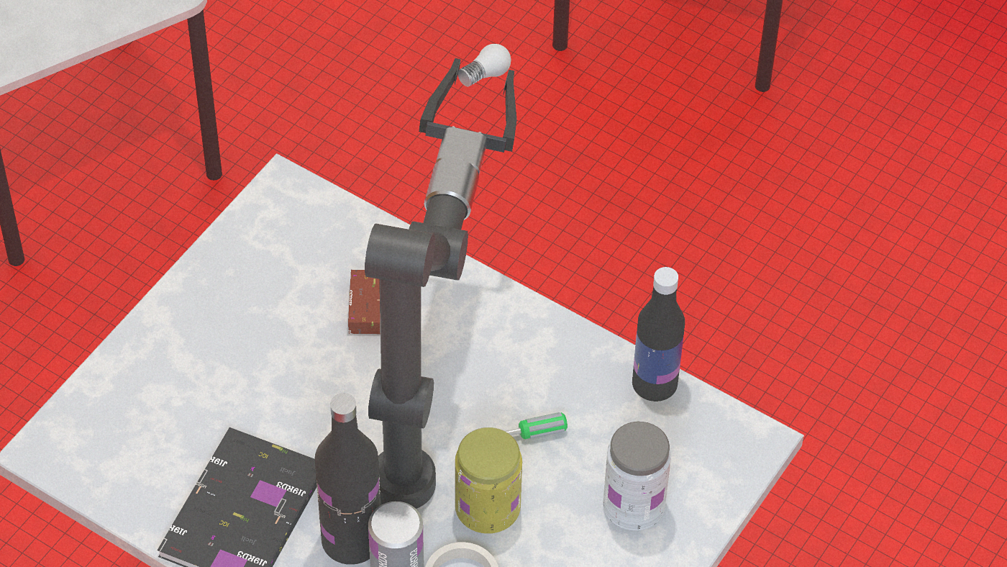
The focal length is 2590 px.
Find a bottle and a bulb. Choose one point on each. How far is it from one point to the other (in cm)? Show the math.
Bottle: at (346, 484), depth: about 307.4 cm
Bulb: at (486, 65), depth: about 333.1 cm
Difference across the image: about 54.4 cm
Depth difference = 333.1 - 307.4 = 25.7 cm
Total distance = sqrt(difference across the image^2 + depth difference^2) = sqrt(54.4^2 + 25.7^2) = 60.2 cm
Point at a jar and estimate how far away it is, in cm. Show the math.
Location: (488, 480)
Edge pixels: (454, 480), (521, 480)
Size in the image = 521 - 454 = 67 px
True size: about 8.1 cm
Depth = focal length * true size / size in the image = 2590 * 8.1 / 67 = 313.1 cm
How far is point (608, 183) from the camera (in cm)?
458.2
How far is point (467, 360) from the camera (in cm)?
341.0
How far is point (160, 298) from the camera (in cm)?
346.3
